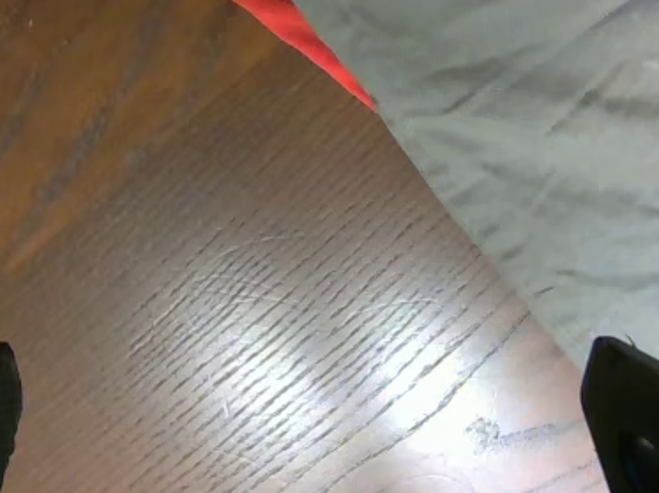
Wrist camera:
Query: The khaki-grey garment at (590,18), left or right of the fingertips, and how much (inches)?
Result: 3.9 in right.
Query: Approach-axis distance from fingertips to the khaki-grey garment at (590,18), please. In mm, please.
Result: About 127 mm.
